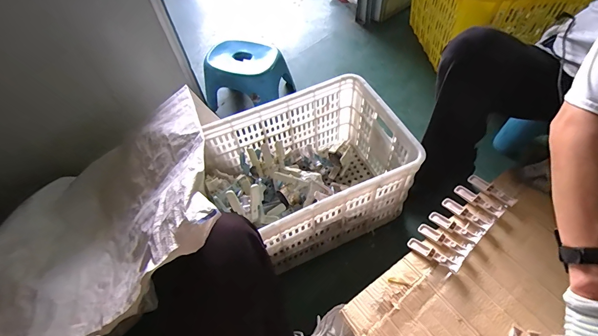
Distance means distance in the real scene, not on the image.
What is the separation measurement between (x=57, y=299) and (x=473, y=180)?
819mm

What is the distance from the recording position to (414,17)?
1404mm

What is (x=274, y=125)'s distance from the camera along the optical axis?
95.4cm

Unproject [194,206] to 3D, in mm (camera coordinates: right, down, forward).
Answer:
(-160, 60, 517)

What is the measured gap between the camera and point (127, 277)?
595 millimetres

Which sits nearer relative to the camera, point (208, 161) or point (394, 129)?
point (394, 129)

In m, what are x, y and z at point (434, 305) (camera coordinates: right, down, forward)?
(0.235, 0.240, 0.575)

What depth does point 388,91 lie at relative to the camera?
129.8 centimetres

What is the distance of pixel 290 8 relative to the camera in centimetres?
158.8

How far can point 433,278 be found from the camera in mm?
600

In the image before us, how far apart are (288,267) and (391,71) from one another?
88.9 centimetres

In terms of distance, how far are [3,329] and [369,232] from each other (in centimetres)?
79.8

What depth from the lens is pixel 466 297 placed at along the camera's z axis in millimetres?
578

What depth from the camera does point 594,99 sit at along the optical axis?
0.470m

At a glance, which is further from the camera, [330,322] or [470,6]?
[470,6]

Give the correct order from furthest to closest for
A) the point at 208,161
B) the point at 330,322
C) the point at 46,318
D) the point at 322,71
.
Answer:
the point at 322,71 → the point at 208,161 → the point at 330,322 → the point at 46,318

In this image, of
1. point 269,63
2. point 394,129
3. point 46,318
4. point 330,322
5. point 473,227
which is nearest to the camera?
point 46,318

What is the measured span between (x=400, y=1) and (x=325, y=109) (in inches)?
31.24

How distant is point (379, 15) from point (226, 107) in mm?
792

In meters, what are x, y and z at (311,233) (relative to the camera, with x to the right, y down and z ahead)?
(0.032, 0.163, 0.828)

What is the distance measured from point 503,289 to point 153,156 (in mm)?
748

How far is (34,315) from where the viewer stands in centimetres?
55.0

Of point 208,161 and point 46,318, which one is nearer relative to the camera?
point 46,318
